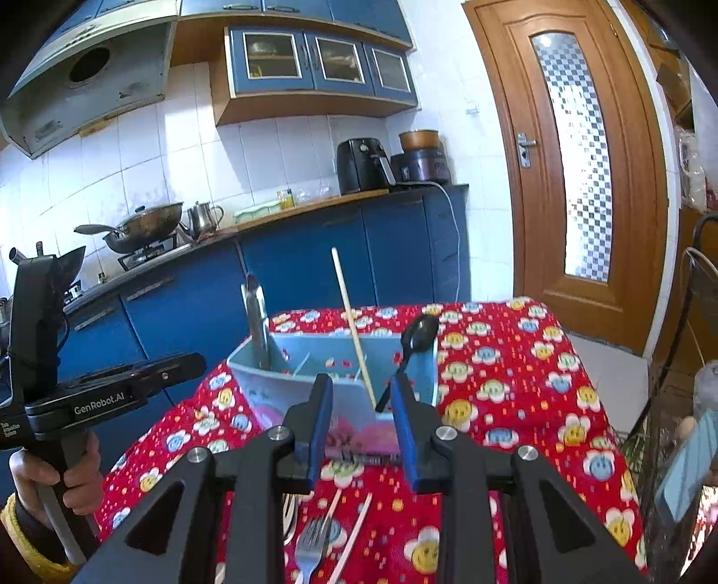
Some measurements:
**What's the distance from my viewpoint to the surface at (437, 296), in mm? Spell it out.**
One thousand four hundred twenty-two millimetres.

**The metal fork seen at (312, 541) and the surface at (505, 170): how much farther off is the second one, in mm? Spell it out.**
Nine hundred eighty-eight millimetres.

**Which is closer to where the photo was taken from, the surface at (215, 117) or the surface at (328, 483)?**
The surface at (328, 483).

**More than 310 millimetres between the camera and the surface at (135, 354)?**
Yes.

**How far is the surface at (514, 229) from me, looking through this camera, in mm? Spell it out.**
One thousand two hundred fifty-five millimetres.

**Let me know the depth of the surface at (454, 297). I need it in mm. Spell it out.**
One thousand five hundred thirty-eight millimetres.

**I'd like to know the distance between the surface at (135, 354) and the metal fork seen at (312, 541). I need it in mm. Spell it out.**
Seven hundred twenty-six millimetres.

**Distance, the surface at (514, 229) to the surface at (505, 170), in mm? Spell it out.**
Three hundred twenty-three millimetres.

